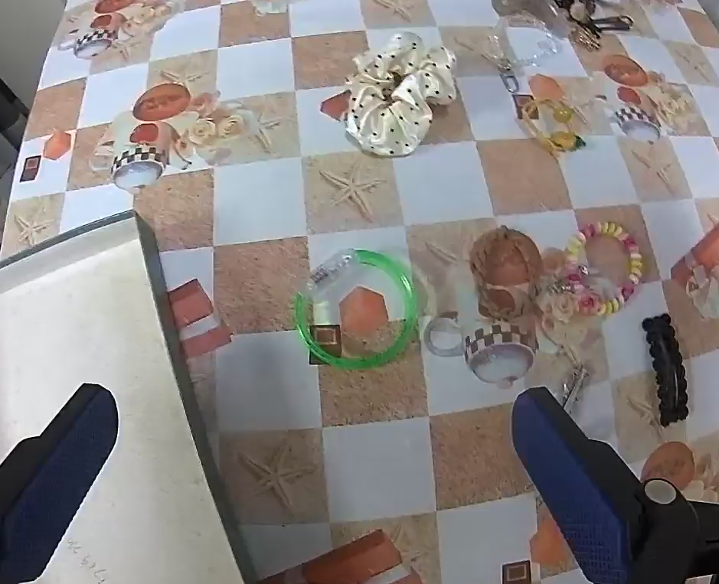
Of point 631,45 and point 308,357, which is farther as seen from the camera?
point 631,45

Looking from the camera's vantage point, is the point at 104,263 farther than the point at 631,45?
No

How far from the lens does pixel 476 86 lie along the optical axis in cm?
35.2

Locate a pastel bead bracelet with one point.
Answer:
(607,275)

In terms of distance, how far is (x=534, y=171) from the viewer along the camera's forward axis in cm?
33.1

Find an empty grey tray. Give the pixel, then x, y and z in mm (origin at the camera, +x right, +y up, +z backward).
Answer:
(64, 342), at (-208, -40, -288)

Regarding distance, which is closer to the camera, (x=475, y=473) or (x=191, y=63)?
(x=475, y=473)

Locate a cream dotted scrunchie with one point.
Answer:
(399, 88)

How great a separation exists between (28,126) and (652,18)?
2.170 feet

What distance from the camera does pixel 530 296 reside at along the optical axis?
0.999 feet

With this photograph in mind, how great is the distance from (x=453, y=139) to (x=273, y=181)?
0.14m

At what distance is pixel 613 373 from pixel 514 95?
0.23 m

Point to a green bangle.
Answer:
(357,306)

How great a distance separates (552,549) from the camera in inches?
10.23

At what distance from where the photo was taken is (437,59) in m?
0.30

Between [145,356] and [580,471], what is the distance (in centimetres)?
27.8

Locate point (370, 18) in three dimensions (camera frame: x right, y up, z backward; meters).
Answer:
(0.015, 0.242, -0.371)

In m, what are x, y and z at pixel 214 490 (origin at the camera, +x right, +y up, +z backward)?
(-0.080, -0.114, -0.243)

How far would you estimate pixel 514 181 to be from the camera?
1.079ft

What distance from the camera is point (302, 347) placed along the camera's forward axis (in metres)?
0.30

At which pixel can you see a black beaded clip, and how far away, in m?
(667, 367), 0.283 m

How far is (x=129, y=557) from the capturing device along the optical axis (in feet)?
0.81
